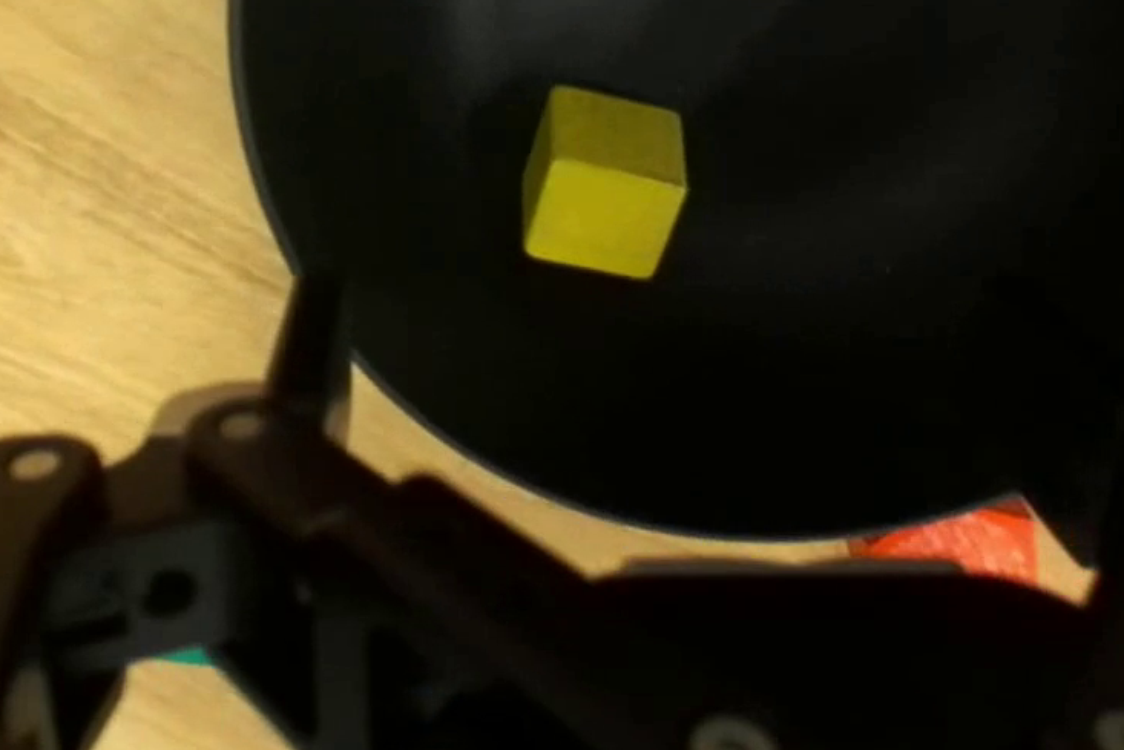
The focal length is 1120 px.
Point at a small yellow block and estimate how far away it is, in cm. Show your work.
Position in the image: (603, 171)
Endpoints: (586, 267), (624, 101)
Size in pixels = sqrt((624 - 586)^2 + (267 - 101)^2) = 170 px
Physical size: about 3.4 cm
Distance from the camera = focal length * physical size / size in pixels = 1120 * 3.4 / 170 = 22.4 cm
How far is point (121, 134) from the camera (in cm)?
24.1
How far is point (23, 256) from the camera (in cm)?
25.4
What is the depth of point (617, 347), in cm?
22.5
